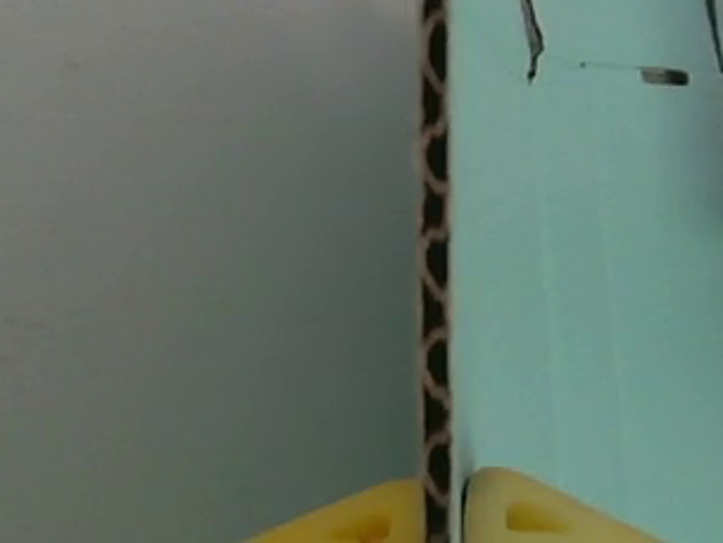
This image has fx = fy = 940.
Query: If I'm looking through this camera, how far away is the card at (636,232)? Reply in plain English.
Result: Maybe 23.4 centimeters.
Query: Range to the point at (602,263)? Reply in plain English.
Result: Somewhere near 22.1 centimeters.
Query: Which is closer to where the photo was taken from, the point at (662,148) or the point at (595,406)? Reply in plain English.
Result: It looks like the point at (595,406) is nearer.
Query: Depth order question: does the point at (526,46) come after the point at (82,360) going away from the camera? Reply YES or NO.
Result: YES
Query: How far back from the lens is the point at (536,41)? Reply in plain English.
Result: About 21.1 centimeters.
